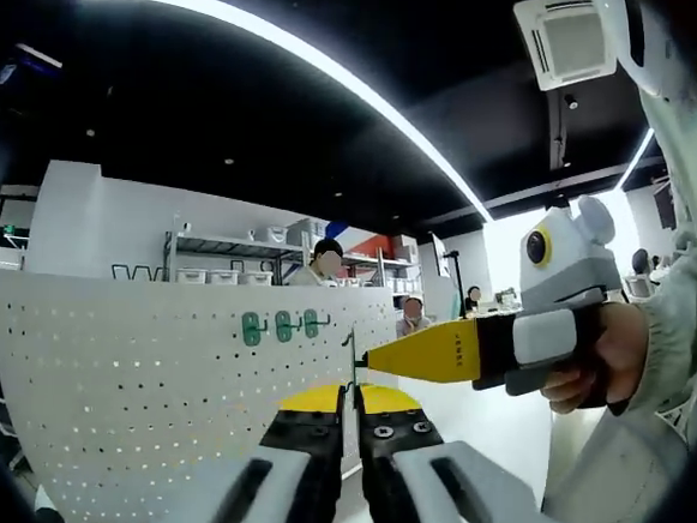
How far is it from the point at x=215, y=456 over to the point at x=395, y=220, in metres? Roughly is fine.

4.83 m

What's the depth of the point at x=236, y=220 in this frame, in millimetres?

2906 mm

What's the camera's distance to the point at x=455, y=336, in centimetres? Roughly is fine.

9 cm

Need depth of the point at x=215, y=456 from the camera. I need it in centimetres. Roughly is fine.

21 cm

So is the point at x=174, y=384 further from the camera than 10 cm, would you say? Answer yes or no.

yes

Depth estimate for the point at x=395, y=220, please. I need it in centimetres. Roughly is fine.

480 cm

